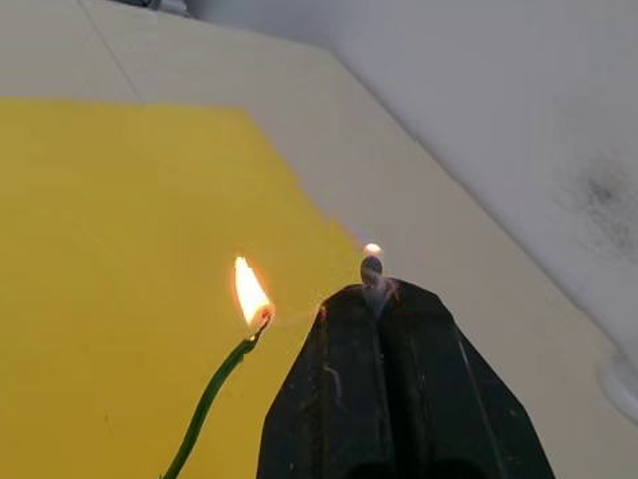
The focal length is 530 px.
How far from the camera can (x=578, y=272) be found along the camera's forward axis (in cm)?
68.6

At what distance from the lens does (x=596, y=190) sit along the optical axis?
661 millimetres

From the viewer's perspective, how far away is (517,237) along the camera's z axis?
70.7 cm

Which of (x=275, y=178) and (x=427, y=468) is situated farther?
(x=275, y=178)

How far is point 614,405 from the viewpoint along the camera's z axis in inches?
19.87

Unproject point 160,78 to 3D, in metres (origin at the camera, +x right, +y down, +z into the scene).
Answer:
(-0.156, -0.159, 0.522)

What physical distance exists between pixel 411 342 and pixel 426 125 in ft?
2.543

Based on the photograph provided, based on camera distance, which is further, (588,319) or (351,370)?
(588,319)

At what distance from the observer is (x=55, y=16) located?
514 mm

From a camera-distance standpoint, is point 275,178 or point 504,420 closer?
point 504,420

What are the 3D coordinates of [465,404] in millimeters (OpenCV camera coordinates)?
(18, 20, 64)

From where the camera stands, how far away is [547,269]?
0.632 meters

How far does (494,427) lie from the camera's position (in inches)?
2.45

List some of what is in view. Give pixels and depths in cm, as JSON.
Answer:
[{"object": "match", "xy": [370, 268], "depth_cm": 10.0}]

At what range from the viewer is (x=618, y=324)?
63.9cm

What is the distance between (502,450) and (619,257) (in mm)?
690
